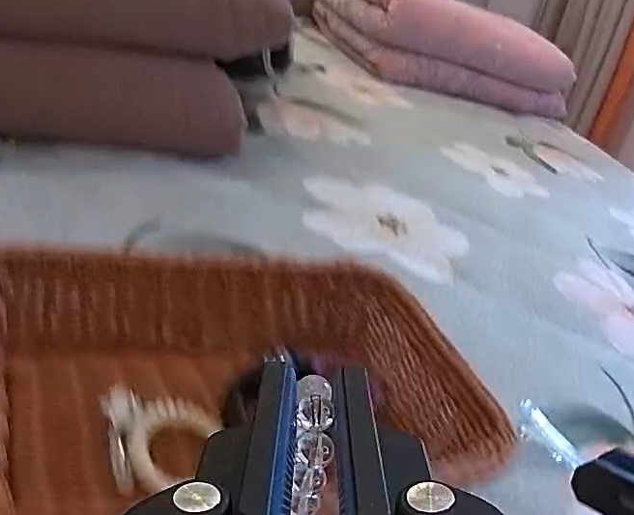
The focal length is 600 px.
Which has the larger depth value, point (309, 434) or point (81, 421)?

point (81, 421)

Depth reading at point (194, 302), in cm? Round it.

37

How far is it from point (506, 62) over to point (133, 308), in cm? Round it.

127

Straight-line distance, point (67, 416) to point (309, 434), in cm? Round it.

22

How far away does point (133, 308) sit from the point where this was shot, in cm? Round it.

35

